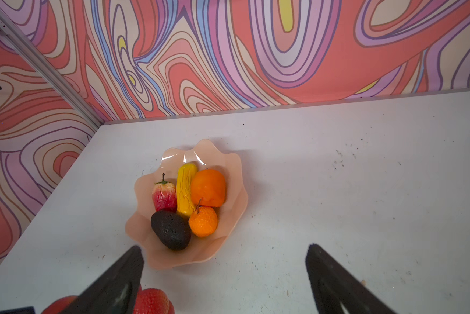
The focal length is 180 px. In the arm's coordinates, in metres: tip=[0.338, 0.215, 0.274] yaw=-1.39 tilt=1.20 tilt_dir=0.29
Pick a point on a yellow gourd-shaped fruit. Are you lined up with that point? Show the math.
Yellow gourd-shaped fruit: at (188, 170)
Where the gripper would land if it went straight down: (264, 299)
Gap right in the picture ≈ -0.130 m
Gap up in the picture ≈ 0.215 m
Picture right, in the arm's axes = (cos(yaw), sin(yaw)) = (cos(-1.39), sin(-1.39)) = (0.180, -0.984)
Picture up, in the arm's axes = (-sin(yaw), cos(yaw)) = (0.984, 0.180)
Move = gap right × picture right + gap up × picture up = -0.130 × (0.180, -0.984) + 0.215 × (0.984, 0.180) = (0.188, 0.167) m
New position = tip + move = (0.338, 0.215) + (0.188, 0.167) = (0.526, 0.382) m
Distance to move = √(0.188² + 0.167²) = 0.251 m
Lined up (within 0.02 m)? 0.251 ≥ 0.02, so no
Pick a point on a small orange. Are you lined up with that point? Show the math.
Small orange: at (208, 184)
Where the gripper would land if it went straight down: (264, 299)
Gap right in the picture ≈ -0.074 m
Gap up in the picture ≈ 0.161 m
Picture right, in the arm's axes = (cos(yaw), sin(yaw)) = (cos(-1.39), sin(-1.39)) = (0.180, -0.984)
Picture up, in the arm's axes = (-sin(yaw), cos(yaw)) = (0.984, 0.180)
Move = gap right × picture right + gap up × picture up = -0.074 × (0.180, -0.984) + 0.161 × (0.984, 0.180) = (0.145, 0.102) m
New position = tip + move = (0.338, 0.215) + (0.145, 0.102) = (0.483, 0.317) m
Distance to move = √(0.145² + 0.102²) = 0.177 m
Lined up (within 0.02 m)? 0.177 ≥ 0.02, so no
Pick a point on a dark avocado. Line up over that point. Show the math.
Dark avocado: at (172, 229)
Where the gripper would land if it went straight down: (264, 299)
Gap right in the picture ≈ -0.140 m
Gap up in the picture ≈ 0.092 m
Picture right, in the arm's axes = (cos(yaw), sin(yaw)) = (cos(-1.39), sin(-1.39)) = (0.180, -0.984)
Picture up, in the arm's axes = (-sin(yaw), cos(yaw)) = (0.984, 0.180)
Move = gap right × picture right + gap up × picture up = -0.140 × (0.180, -0.984) + 0.092 × (0.984, 0.180) = (0.065, 0.154) m
New position = tip + move = (0.338, 0.215) + (0.065, 0.154) = (0.403, 0.369) m
Distance to move = √(0.065² + 0.154²) = 0.167 m
Lined up to begin with (within 0.02 m)? 0.167 ≥ 0.02, so no
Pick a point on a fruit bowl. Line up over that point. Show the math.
Fruit bowl: at (204, 155)
Where the gripper would land if it went straight down: (264, 299)
Gap right in the picture ≈ -0.097 m
Gap up in the picture ≈ 0.257 m
Picture right, in the arm's axes = (cos(yaw), sin(yaw)) = (cos(-1.39), sin(-1.39)) = (0.180, -0.984)
Picture up, in the arm's axes = (-sin(yaw), cos(yaw)) = (0.984, 0.180)
Move = gap right × picture right + gap up × picture up = -0.097 × (0.180, -0.984) + 0.257 × (0.984, 0.180) = (0.235, 0.142) m
New position = tip + move = (0.338, 0.215) + (0.235, 0.142) = (0.573, 0.357) m
Distance to move = √(0.235² + 0.142²) = 0.275 m
Lined up to begin with (within 0.02 m)? 0.275 ≥ 0.02, so no
